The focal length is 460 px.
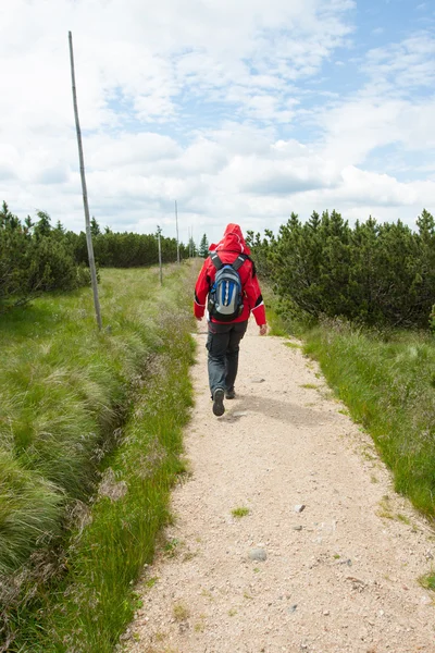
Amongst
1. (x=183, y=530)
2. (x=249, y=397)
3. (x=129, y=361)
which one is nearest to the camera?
(x=183, y=530)

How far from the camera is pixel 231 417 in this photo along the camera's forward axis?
5.56m

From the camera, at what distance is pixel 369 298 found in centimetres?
960

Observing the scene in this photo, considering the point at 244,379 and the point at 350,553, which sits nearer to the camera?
the point at 350,553

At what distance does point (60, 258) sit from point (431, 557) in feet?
49.4

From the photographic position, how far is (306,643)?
7.95 feet

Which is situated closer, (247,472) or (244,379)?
(247,472)

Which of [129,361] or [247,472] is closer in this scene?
[247,472]

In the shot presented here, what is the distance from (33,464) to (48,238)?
15882mm

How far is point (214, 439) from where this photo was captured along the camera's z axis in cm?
499

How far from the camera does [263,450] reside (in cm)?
465

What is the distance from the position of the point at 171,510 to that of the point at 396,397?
3.18 meters

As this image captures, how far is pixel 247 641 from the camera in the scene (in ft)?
8.04

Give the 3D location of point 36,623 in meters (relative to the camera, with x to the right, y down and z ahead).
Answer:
(-1.03, 1.68, 2.63)

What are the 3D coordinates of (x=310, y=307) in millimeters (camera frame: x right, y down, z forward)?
(2091, -428, 10430)

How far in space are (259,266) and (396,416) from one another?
711 inches

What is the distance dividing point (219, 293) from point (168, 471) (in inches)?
78.0

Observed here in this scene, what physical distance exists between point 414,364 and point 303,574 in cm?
515

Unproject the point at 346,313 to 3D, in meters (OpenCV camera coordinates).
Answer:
(2.71, -0.26, 9.74)

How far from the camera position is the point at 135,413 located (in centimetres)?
568

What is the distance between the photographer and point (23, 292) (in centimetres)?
1210

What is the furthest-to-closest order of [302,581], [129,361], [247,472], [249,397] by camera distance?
1. [129,361]
2. [249,397]
3. [247,472]
4. [302,581]

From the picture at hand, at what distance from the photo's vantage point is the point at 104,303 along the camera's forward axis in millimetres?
13469
